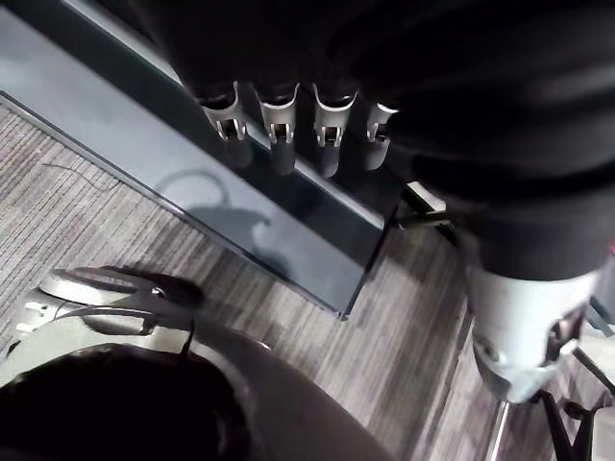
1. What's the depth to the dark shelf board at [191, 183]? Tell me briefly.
About 46.7 centimetres.
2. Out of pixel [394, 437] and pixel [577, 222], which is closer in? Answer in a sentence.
It's pixel [577, 222].
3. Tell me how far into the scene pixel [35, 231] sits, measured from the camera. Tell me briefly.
Roughly 47.4 centimetres from the viewpoint.
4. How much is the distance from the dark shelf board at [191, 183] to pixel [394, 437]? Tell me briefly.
Estimated: 78.3 centimetres.
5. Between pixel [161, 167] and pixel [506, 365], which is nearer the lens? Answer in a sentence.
It's pixel [506, 365].
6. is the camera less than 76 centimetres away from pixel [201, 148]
Yes
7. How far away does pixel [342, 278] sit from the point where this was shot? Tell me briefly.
About 58.7 centimetres from the camera.
